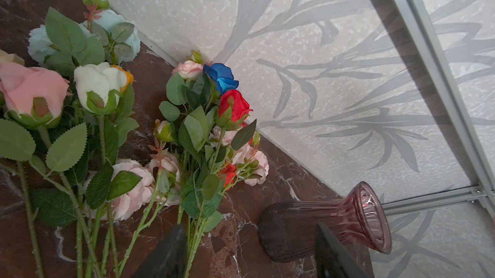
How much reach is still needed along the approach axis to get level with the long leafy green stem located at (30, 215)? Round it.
I'd say 4 inches.

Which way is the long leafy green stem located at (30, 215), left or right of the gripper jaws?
left

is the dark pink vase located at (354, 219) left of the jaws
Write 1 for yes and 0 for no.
0

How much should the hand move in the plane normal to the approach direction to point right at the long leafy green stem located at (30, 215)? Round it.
It's 9 inches to the left and 4 inches down.

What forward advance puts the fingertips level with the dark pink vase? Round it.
That'd be 6 inches.

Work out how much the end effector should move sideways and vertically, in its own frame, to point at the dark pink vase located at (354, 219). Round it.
The alignment correction needed for the dark pink vase located at (354, 219) in the gripper's frame is 6 inches to the right and 7 inches down.

